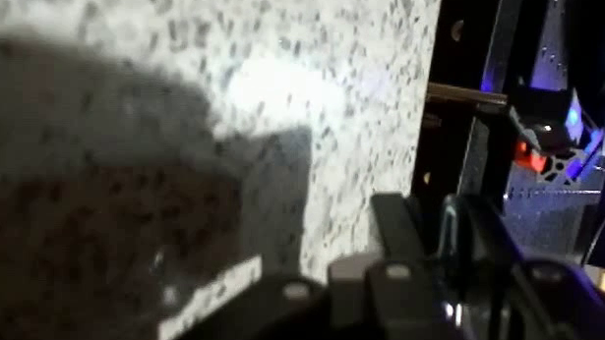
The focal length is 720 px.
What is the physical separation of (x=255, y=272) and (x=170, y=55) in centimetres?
6.2

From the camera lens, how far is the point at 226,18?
5.26 inches

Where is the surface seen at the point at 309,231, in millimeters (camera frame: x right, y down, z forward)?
(2, 16, 186)

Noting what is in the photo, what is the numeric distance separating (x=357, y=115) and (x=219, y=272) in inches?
2.62

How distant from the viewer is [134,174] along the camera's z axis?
12.1 centimetres

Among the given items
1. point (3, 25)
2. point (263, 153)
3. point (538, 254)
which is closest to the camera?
point (3, 25)

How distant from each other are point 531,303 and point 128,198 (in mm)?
68

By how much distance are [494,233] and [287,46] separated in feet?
0.191

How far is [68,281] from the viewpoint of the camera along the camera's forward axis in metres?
0.113

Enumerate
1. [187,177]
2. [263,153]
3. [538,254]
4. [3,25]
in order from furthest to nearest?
[538,254], [263,153], [187,177], [3,25]

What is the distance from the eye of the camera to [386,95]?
0.211 metres

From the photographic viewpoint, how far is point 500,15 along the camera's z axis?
33.6 cm

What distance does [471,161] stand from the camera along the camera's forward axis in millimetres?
345

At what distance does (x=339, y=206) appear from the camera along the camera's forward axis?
0.201 m

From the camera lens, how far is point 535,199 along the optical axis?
45.3cm

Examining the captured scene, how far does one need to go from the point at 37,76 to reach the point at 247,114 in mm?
55

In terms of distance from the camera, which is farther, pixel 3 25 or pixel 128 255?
pixel 128 255

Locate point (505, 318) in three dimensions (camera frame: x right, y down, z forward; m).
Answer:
(0.036, 0.026, 0.129)

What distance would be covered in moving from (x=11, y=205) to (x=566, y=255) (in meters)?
0.700

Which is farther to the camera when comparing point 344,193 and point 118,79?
point 344,193

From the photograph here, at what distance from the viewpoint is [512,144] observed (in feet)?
1.192

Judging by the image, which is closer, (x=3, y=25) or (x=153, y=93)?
(x=3, y=25)

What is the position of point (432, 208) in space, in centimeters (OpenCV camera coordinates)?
(6.1, 1.8, 34.1)
